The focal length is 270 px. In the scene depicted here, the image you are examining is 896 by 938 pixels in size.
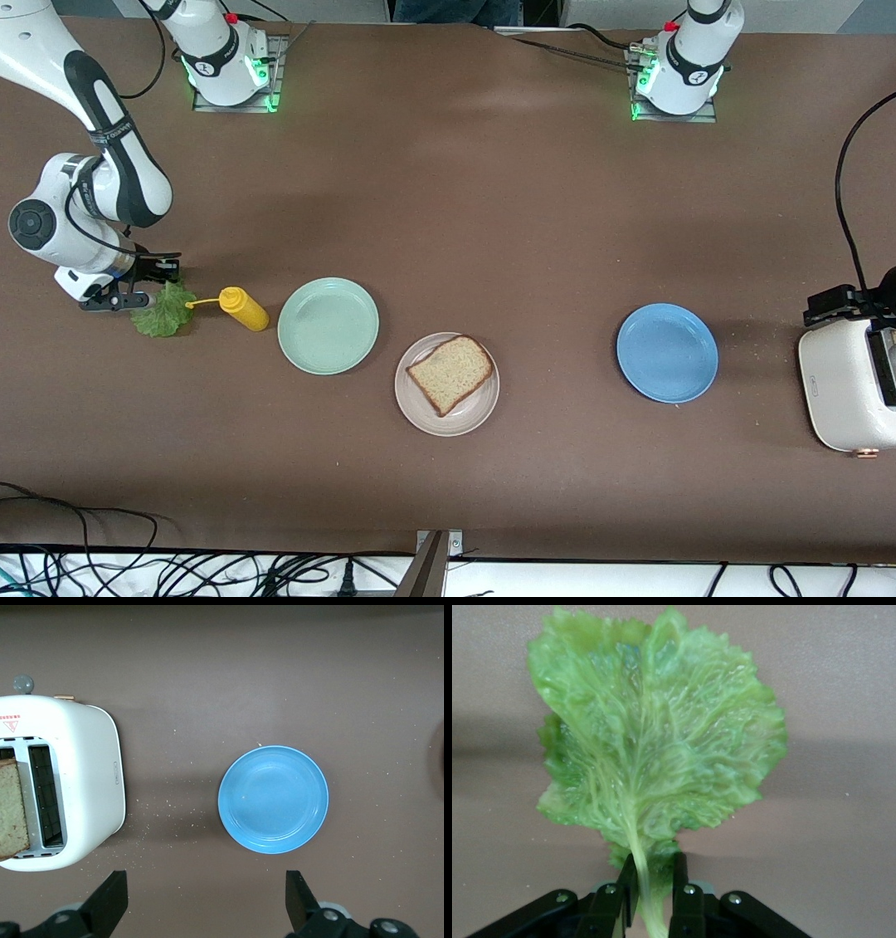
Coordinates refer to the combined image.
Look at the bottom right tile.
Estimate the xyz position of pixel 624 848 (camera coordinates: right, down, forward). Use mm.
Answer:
(-29, 42, 149)

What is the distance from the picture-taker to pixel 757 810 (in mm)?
150

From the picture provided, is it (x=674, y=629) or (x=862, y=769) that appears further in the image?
(x=862, y=769)

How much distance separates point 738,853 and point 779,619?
4.91 inches

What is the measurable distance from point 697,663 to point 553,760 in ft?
0.278

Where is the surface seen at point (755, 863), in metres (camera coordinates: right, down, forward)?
(0.048, 0.054, 0.159)

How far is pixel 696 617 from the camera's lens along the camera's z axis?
125 mm

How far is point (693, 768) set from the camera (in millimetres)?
126

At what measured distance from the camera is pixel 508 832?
15.5cm

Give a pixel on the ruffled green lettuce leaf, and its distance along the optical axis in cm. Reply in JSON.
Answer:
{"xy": [653, 744], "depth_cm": 12.2}

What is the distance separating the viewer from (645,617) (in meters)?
0.125

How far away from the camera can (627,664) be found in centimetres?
11.5

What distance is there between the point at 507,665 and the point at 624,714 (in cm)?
6.8

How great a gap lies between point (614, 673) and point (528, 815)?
0.315ft

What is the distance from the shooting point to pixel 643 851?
0.136 meters

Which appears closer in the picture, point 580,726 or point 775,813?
point 580,726

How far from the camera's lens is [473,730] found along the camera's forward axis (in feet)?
0.460
